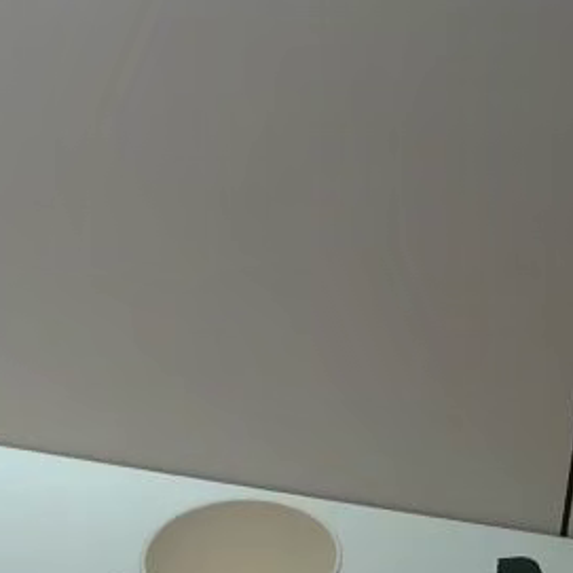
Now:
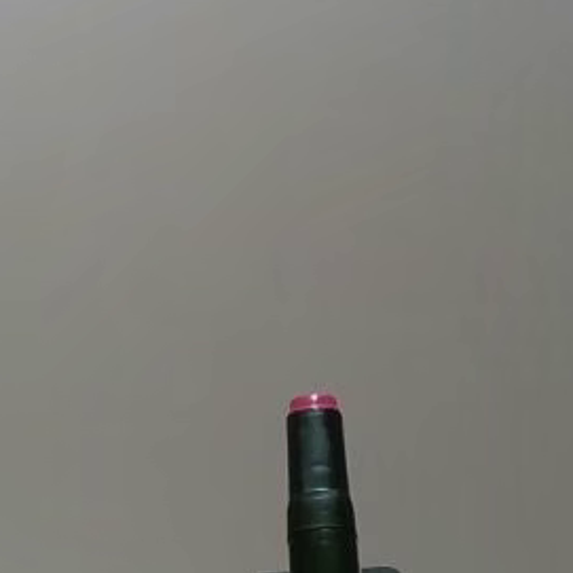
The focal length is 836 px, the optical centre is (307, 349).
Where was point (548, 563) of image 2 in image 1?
[338, 221]
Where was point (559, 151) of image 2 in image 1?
out of view
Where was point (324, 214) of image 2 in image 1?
out of view
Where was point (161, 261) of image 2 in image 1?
[23, 27]
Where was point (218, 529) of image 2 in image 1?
[108, 232]
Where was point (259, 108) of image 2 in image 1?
out of view
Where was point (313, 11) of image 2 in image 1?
out of view
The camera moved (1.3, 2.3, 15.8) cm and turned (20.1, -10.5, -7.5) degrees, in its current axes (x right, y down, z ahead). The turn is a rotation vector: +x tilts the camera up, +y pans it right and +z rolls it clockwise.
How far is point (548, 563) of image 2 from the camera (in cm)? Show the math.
In image 1: (338, 221)
Lens distortion: small
With the camera's turn undone = (338, 221) rotated by (-20.1, 10.5, 7.5) degrees = (494, 534)
Shift in x = 494 - 548 = -54 px
Pixels from centre = 494 - 307 = 187 px
Depth = (focal length · move right - pixels from centre · move ahead) / shift = (836 · 1.3 - 187 · 15.8) / (-54) = (1086.8 - 2954.6) / (-54) = -1867.8 / (-54) = 34.6 cm
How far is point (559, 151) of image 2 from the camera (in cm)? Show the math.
In image 1: out of view, so can't triangulate
Estimated depth ≈ 32.8 cm
